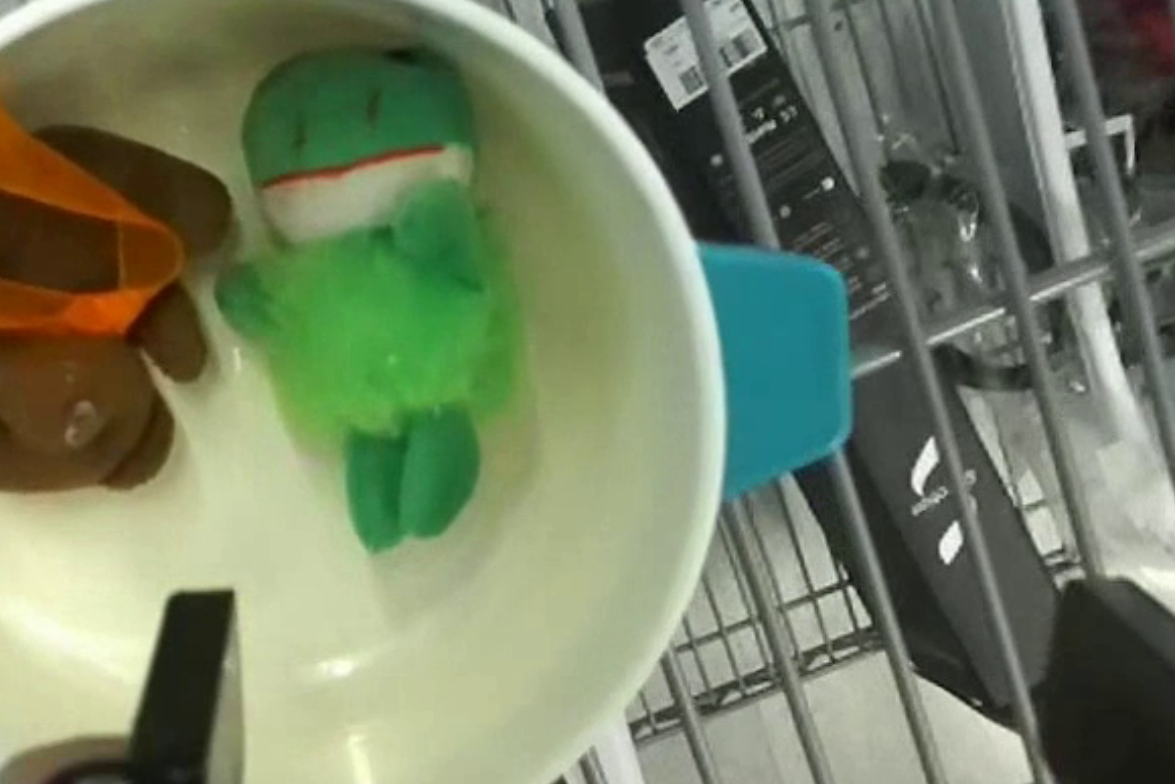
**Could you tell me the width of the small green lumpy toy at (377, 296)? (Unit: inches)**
1.6

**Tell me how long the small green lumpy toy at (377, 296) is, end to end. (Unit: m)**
0.072

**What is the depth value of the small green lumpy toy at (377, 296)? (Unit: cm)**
21.0

